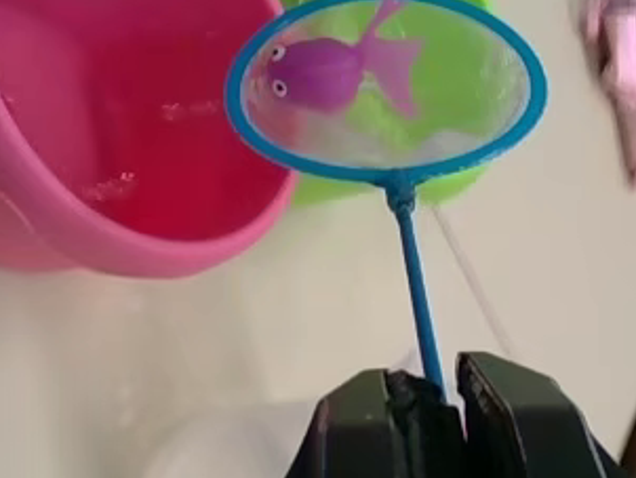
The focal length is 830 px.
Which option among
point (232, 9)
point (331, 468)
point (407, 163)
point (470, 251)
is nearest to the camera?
point (331, 468)

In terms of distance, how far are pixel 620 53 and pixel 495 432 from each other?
66.4 centimetres

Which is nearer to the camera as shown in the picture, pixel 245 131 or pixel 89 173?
pixel 245 131

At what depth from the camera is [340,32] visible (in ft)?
0.73

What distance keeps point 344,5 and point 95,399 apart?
168 mm

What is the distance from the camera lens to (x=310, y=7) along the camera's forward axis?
0.23m

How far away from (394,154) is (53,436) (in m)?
0.17

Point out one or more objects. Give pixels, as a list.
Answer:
- net [386,81]

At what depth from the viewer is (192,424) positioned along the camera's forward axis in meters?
0.33

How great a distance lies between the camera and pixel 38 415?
288mm

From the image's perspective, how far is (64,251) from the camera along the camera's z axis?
216mm

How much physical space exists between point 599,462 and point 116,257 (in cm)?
16.8

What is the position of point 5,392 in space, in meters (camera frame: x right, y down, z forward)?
(-0.105, 0.052, 0.282)

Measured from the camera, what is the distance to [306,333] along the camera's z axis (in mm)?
385

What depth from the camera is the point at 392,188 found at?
0.662 ft

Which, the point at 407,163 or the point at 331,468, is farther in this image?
the point at 407,163

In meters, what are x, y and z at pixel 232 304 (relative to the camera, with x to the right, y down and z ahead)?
(-0.036, 0.028, 0.357)

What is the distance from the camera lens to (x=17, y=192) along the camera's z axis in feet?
0.67
